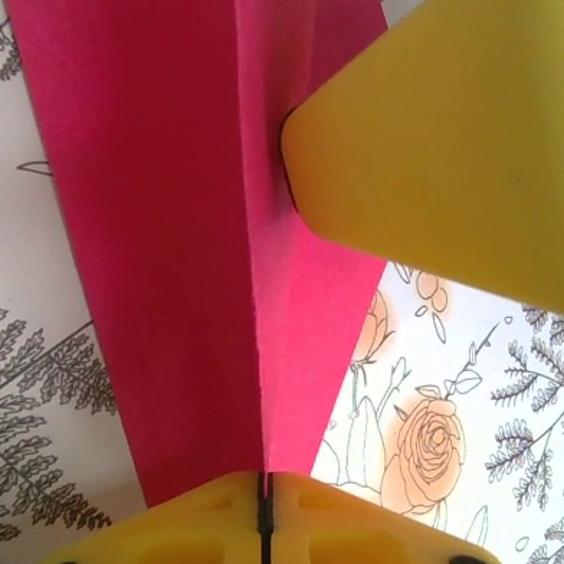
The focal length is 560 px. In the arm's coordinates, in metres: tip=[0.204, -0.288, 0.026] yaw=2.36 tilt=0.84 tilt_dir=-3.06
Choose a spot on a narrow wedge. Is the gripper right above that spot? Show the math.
Narrow wedge: at (163, 164)
Spot straight below the gripper: (223, 486)
Error right in the picture ≈ -0.021 m
Error up in the picture ≈ 0.054 m
Picture right, in the arm's axes = (cos(yaw), sin(yaw)) = (cos(2.36), sin(2.36)) = (-0.710, 0.704)
Picture up, in the arm's axes = (-sin(yaw), cos(yaw)) = (-0.704, -0.710)
Move = error right * picture right + error up * picture up = -0.021 * (-0.710, 0.704) + 0.054 * (-0.704, -0.710) = (-0.023, -0.053) m
New position = tip + move = (0.204, -0.288) + (-0.023, -0.053) = (0.181, -0.341) m
Distance to move = sqrt((-0.023)^2 + (-0.053)^2) = 0.058 m
Lined up (within 0.02 m)? 0.058 >= 0.02, so no
